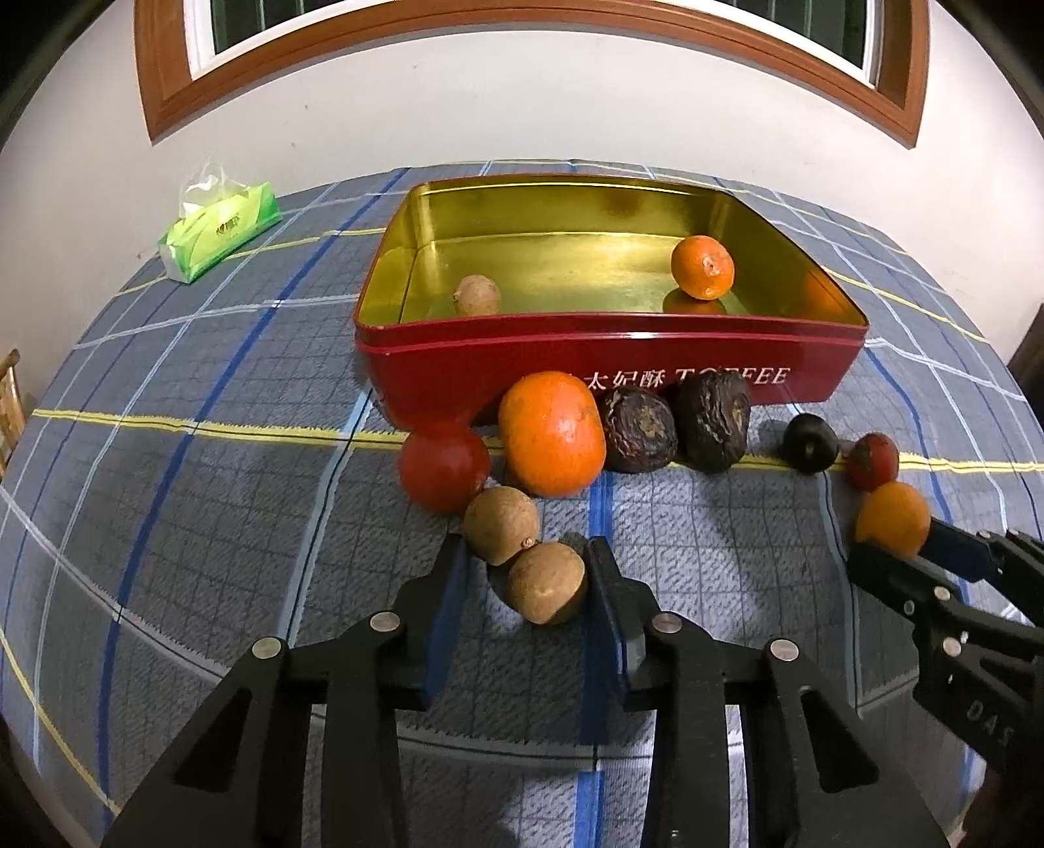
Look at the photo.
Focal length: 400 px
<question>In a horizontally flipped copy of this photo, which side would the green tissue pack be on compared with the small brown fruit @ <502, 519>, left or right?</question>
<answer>Right.</answer>
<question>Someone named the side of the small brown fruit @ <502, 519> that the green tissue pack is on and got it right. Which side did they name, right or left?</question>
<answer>Left.</answer>
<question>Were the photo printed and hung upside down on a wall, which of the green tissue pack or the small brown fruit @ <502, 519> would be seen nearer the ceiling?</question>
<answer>The small brown fruit.</answer>
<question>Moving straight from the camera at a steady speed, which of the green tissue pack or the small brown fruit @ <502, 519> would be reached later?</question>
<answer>The green tissue pack.</answer>
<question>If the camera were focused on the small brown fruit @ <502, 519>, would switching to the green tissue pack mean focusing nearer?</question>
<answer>No.</answer>
